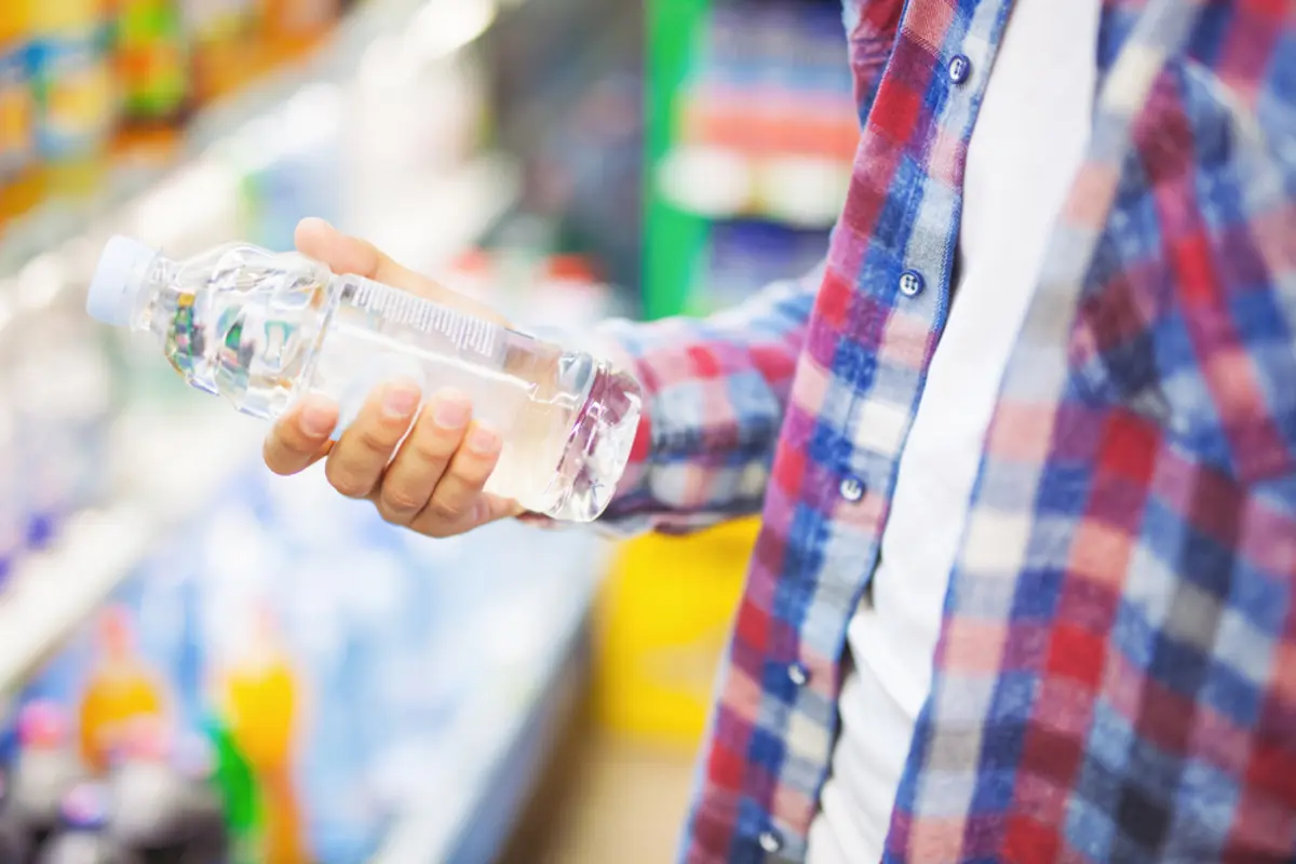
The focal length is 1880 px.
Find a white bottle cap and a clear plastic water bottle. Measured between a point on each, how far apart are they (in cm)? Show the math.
White bottle cap: at (118, 280), depth ≈ 62.8 cm
Clear plastic water bottle: at (370, 346), depth ≈ 70.4 cm
Offset across the image ≈ 7.6 cm
Depth offset = 70.4 - 62.8 = 7.6 cm
Distance = √(offset across the image² + depth offset²) = √(7.6² + 7.6²) = 10.7 cm
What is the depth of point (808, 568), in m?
0.658
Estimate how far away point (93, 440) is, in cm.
91.7
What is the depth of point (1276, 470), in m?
0.518
